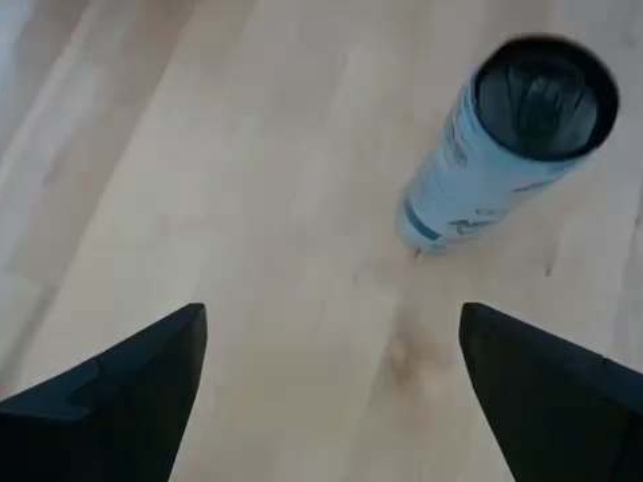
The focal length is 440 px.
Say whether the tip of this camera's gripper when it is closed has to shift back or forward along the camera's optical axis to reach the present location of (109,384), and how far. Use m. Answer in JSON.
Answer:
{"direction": "back", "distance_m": 0.048}

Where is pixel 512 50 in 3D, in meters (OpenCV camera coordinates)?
(0.075, -0.076, 0.178)

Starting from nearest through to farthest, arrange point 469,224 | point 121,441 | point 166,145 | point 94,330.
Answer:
point 121,441, point 469,224, point 94,330, point 166,145

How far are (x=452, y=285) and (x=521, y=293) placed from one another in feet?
0.161

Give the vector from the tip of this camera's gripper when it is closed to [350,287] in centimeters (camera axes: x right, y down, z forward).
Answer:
(1.8, 1.3, 20.8)

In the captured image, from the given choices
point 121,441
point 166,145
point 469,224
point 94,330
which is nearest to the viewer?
point 121,441

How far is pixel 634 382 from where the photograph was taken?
0.069m

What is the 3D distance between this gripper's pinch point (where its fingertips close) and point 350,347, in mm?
207

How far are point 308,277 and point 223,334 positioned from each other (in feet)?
0.244

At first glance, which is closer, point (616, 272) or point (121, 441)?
point (121, 441)

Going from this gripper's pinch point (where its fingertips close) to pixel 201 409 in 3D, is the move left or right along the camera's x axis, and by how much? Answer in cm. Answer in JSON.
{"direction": "left", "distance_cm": 8.6}

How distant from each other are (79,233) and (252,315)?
15.1cm

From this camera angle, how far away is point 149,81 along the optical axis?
354 millimetres

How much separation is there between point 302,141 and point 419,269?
0.134 metres

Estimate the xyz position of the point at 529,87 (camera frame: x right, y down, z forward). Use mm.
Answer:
(82, -61, 178)

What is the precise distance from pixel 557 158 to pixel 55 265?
1.089ft

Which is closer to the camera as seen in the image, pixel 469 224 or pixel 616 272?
pixel 469 224

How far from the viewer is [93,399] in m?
0.058

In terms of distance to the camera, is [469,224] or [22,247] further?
[22,247]

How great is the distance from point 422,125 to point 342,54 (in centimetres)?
9.0

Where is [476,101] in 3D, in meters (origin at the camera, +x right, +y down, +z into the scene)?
(0.061, -0.056, 0.177)

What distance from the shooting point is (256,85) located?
1.160ft

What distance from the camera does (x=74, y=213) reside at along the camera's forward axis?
1.072 ft

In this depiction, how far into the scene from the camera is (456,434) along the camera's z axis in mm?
297

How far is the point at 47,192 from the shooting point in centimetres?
33.0

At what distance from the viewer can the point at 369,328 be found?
31.1cm

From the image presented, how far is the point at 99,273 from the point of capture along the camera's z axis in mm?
316
